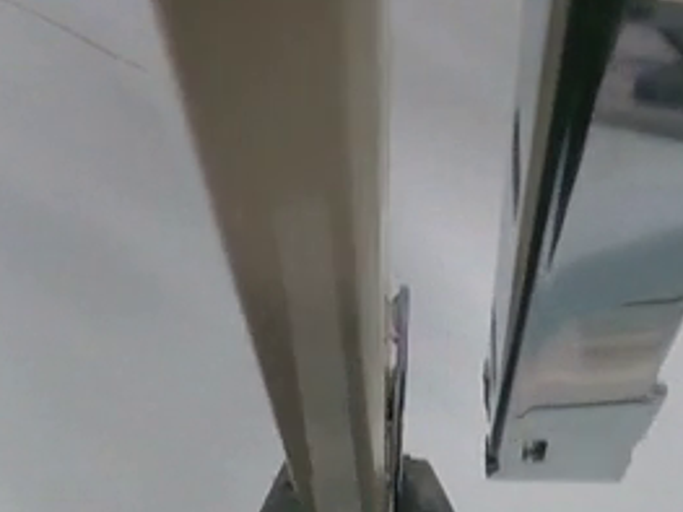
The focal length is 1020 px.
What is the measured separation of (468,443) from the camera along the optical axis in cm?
21.1

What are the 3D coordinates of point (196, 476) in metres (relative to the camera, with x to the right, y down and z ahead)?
(-0.033, 0.050, 0.228)

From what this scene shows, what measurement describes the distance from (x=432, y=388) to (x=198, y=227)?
0.197 ft

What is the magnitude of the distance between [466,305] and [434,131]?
0.117 feet

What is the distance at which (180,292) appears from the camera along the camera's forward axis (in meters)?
0.221

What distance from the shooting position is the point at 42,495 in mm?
239

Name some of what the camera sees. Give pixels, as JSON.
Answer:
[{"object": "bright metal magazine", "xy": [601, 224]}, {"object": "thin cream plate", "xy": [276, 40]}]

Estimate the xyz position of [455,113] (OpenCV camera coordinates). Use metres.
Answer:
(0.023, -0.028, 0.201)

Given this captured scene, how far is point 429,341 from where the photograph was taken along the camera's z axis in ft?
0.687

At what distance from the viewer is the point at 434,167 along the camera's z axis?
20.3cm

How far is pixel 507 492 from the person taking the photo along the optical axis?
21.1cm

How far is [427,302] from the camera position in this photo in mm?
208

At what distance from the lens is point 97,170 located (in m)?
0.221
